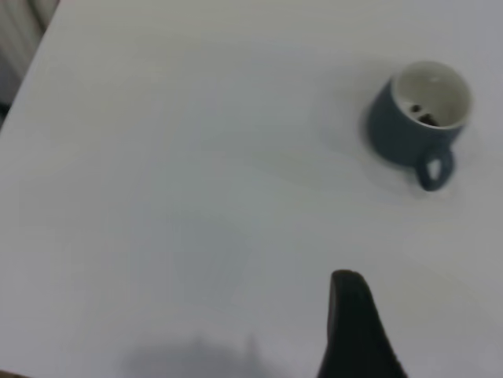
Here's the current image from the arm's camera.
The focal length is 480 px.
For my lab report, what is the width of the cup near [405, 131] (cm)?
about 8.5 centimetres
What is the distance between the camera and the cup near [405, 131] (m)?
about 0.471 metres
